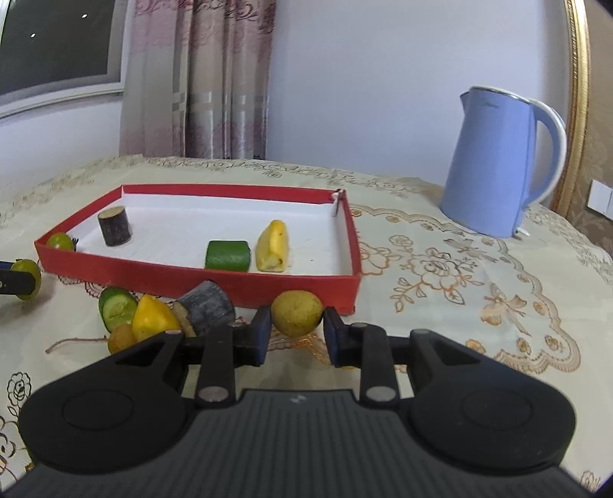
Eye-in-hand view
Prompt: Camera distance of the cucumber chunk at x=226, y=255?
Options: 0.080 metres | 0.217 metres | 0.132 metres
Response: 0.217 metres

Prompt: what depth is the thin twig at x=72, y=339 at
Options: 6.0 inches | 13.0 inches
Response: 6.0 inches

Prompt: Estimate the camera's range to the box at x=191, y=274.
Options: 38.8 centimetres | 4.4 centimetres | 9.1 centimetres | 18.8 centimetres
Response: 18.8 centimetres

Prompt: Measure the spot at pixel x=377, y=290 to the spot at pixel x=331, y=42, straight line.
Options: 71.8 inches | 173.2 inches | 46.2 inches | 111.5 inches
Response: 46.2 inches

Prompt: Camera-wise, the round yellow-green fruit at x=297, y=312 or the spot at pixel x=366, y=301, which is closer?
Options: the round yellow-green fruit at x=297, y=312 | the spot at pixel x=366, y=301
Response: the round yellow-green fruit at x=297, y=312

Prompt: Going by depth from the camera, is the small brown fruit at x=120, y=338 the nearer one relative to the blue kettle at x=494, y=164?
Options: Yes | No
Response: Yes

